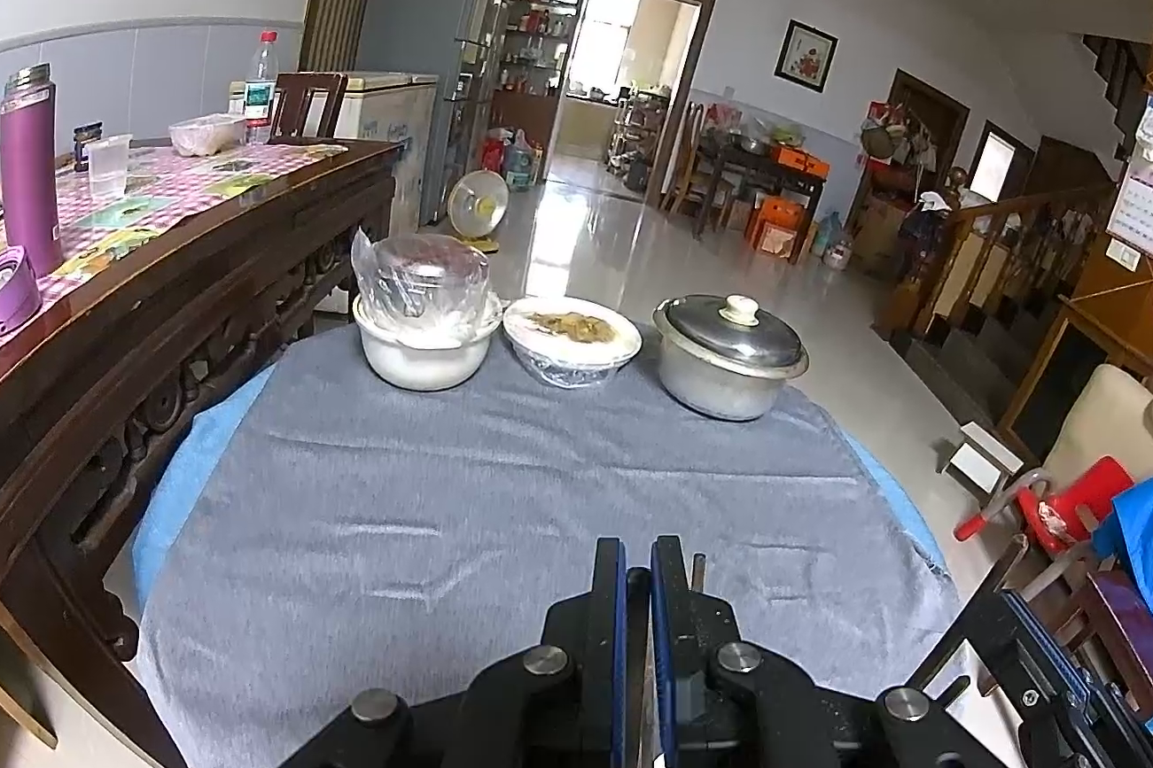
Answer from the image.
Prompt: Is the lidded metal pot at (727,355) too wide to fit in the gripper, which opens to 10cm? (yes/no)
Response: yes

Prompt: Which way across the photo must the dark wooden sideboard at (186,300) be dragged so that it reaches the wrapped lid at (421,337)? Answer right or left.
Response: right

Prompt: With respect to the camera, is the dark wooden sideboard at (186,300) moved farther or closer when it's brought to the lidded metal pot at (727,355)?
Response: farther

Prompt: If the wrapped lid at (421,337) had to go to where the lidded metal pot at (727,355) is, what would the move be in the camera's left/right, up/down and forward/back directions? (Unit: cm)
Response: right by 34.2cm; down by 1.1cm; forward by 11.0cm

